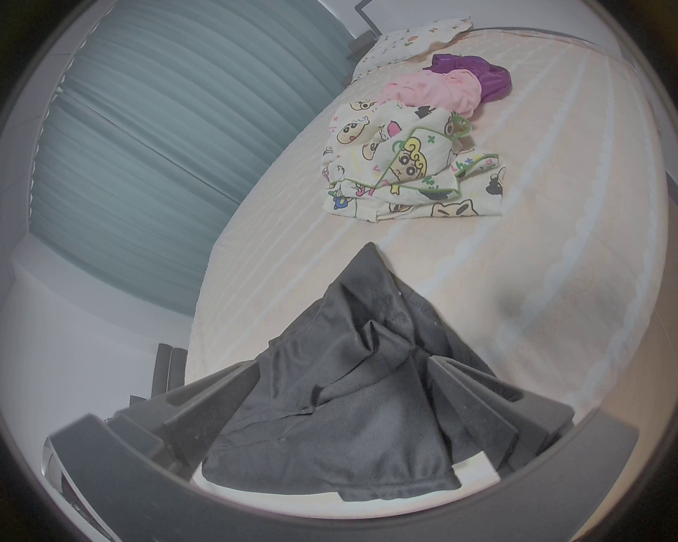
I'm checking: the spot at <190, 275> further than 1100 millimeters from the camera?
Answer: Yes.
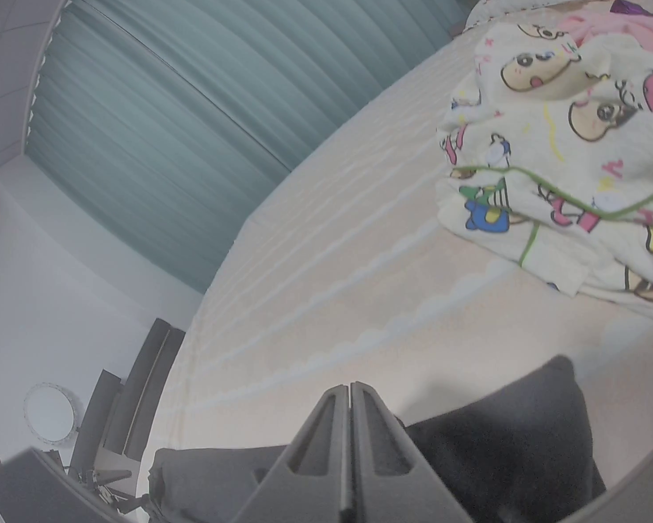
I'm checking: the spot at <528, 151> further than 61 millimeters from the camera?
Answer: Yes.
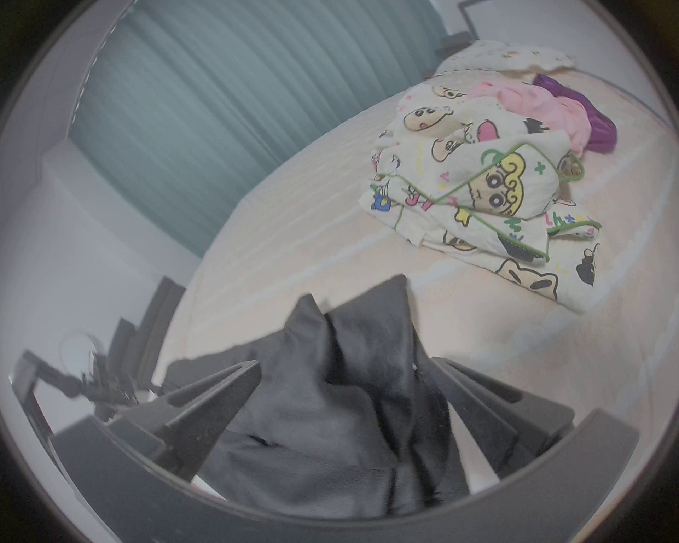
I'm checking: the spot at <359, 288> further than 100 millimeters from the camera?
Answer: Yes.
